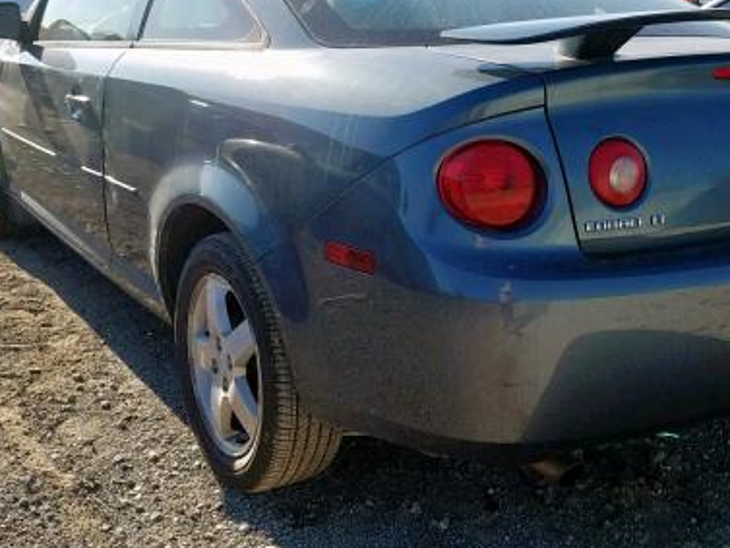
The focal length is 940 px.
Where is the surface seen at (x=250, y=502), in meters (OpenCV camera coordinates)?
(-0.31, 0.63, 2.71)

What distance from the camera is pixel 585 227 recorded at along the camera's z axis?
1.91 metres

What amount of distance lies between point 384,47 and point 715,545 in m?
1.53

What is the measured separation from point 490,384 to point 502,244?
0.28 meters

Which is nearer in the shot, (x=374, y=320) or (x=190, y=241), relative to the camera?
(x=374, y=320)

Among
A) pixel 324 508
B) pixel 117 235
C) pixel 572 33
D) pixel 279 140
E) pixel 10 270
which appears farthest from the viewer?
pixel 10 270

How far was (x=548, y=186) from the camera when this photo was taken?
1885mm

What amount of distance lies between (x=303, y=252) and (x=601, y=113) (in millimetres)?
743

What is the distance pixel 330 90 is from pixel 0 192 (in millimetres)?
3185

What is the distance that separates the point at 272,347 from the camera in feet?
7.77

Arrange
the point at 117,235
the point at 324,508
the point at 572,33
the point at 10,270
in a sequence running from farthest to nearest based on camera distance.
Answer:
the point at 10,270 > the point at 117,235 > the point at 324,508 > the point at 572,33

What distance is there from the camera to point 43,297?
433cm

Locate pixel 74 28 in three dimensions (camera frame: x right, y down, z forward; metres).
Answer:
(-1.14, -0.97, 3.79)

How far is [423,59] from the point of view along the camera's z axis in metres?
2.16

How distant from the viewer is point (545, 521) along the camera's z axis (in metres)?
2.55

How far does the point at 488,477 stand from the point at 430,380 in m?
0.90

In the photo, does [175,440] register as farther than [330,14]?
Yes

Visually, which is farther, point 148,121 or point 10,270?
point 10,270

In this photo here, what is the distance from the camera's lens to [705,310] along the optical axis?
6.48 feet

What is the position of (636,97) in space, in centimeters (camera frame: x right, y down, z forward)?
(58, -38, 196)

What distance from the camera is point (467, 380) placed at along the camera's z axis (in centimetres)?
192

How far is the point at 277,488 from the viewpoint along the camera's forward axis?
270cm

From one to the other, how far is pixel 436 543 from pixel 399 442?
48 centimetres
